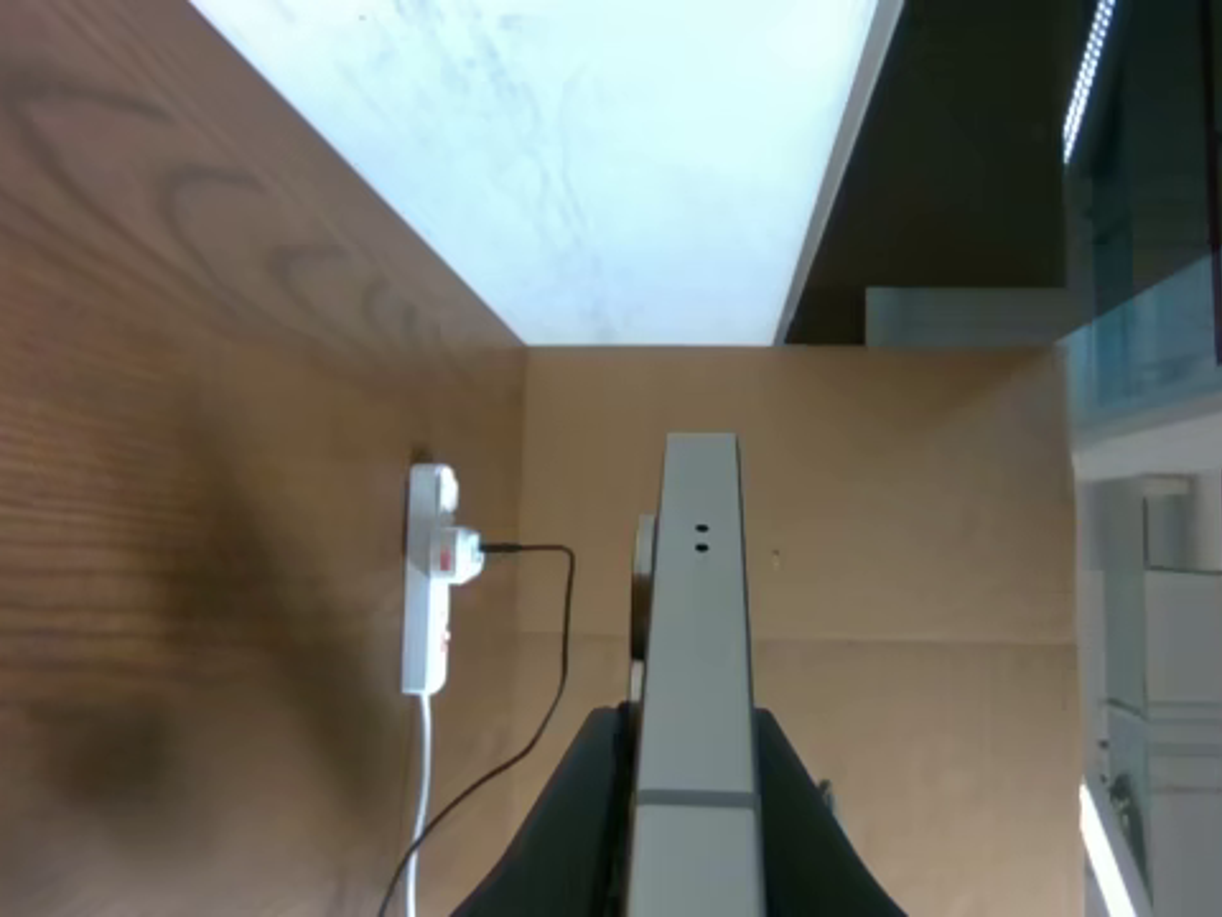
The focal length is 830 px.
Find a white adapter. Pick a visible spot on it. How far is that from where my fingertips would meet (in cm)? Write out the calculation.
Where the fingertips would meet: pixel (683, 752), depth ≈ 9.5 cm
White adapter: pixel (444, 546), depth ≈ 73.3 cm
Ahead = object depth - fingertip depth = 73.3 - 9.5 = 63.8 cm
Right of the fingertips ≈ -21.9 cm
Down from the fingertips ≈ 4.3 cm
Straight-line distance = √(ahead² + right² + down²) = √(63.8² + (-21.9)² + 4.3²) = 67.6 cm
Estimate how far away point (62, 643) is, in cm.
34.7
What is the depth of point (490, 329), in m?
1.01
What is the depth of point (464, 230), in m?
0.75
